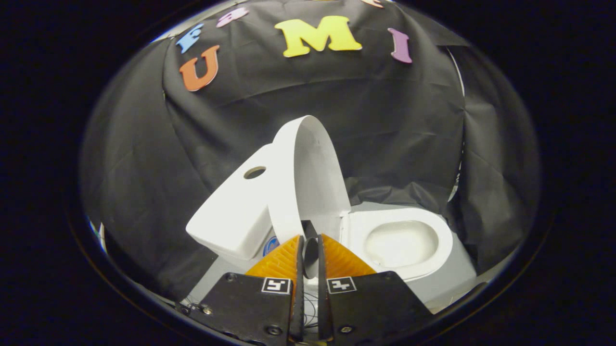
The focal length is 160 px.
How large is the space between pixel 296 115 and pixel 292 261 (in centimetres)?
83.3

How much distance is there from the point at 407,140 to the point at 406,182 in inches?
15.46

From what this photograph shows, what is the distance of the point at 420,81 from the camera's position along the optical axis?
0.58m

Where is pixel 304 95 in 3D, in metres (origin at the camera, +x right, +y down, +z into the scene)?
(-0.042, -0.481, 0.716)

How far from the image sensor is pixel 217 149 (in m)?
0.88

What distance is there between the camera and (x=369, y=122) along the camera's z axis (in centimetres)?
82.9

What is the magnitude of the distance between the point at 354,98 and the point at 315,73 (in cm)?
26.6

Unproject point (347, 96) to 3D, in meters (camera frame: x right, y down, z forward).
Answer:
(0.191, -0.488, 0.723)

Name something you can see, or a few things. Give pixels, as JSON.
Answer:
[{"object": "tank", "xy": [236, 212]}]

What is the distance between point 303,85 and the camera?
675 millimetres

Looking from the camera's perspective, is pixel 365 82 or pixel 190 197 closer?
pixel 365 82

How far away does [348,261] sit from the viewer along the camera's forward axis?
0.304 feet

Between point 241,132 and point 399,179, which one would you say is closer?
point 241,132

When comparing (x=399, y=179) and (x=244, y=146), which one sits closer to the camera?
(x=244, y=146)

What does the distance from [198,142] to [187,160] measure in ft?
0.66

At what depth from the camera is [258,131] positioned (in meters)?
0.84

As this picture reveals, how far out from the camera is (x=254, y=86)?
65.2cm

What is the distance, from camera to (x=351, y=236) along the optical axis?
43.8 centimetres
